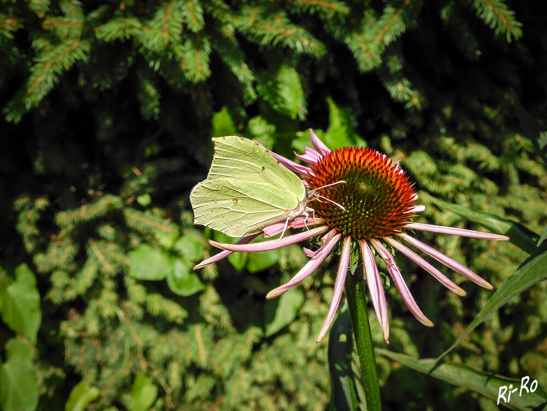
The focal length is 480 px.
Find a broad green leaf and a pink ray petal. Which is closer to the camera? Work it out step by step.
Broad green leaf: pixel (496, 224), depth ≈ 15.6 cm
Pink ray petal: pixel (270, 243), depth ≈ 13.0 cm
Comparison: 13.0 < 15.6
Closer to the camera: pink ray petal
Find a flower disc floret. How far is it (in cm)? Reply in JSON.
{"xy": [362, 193], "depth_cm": 14.5}
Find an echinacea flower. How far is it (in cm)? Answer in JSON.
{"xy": [360, 223], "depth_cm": 13.5}
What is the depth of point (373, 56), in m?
0.185
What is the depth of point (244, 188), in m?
0.145
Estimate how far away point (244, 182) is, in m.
0.145
